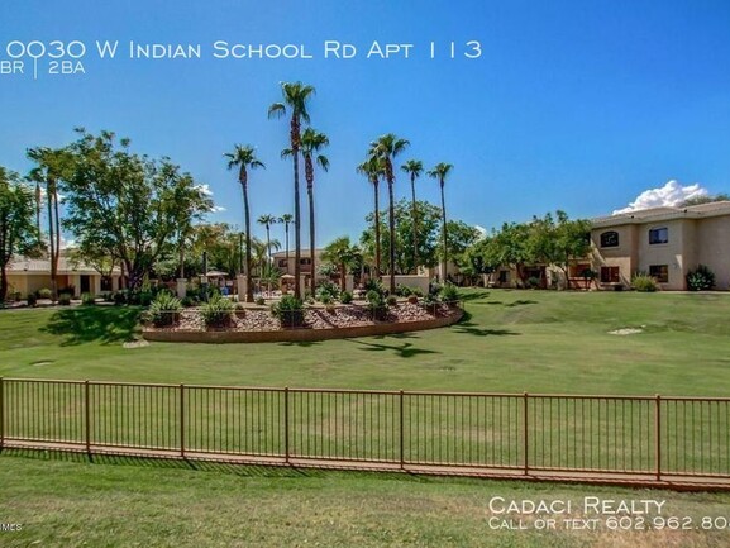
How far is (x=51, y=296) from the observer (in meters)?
39.6

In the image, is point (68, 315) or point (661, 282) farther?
point (661, 282)

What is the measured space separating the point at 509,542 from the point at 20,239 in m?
44.7

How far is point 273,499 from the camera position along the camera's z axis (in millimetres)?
6245

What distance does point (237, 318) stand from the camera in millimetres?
26390

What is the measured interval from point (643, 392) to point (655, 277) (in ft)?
108

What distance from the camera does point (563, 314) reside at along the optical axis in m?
32.3

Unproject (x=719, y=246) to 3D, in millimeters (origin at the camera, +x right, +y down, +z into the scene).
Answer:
(26439, -2074, 37076)

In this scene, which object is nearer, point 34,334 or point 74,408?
point 74,408

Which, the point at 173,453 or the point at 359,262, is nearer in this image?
the point at 173,453

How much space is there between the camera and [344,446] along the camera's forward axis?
8.60m

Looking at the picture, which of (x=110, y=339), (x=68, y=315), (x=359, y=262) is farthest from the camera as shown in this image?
(x=359, y=262)

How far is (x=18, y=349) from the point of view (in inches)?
839

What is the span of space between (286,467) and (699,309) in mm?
29917

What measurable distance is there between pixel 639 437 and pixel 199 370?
13061 millimetres

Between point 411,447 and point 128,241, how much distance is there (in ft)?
112

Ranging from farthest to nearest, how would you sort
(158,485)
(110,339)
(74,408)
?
1. (110,339)
2. (74,408)
3. (158,485)

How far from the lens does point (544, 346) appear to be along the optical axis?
2113 centimetres

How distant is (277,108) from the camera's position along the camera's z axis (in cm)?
2972

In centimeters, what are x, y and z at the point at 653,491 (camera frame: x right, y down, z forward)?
(385, 291, 664)

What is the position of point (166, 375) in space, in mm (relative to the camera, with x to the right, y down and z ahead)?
(-6129, 3126, 15493)

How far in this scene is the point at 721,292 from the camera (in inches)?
1320

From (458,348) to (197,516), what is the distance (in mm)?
16256
